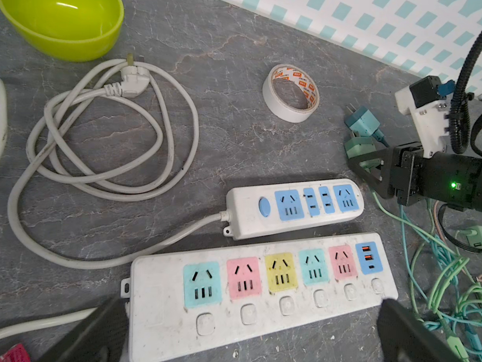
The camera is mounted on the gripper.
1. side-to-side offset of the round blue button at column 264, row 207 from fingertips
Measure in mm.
18 mm right
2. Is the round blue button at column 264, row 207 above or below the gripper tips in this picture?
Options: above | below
above
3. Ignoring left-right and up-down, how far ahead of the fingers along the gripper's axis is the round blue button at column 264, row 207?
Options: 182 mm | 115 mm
182 mm
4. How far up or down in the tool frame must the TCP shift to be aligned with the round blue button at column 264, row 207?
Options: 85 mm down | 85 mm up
85 mm down
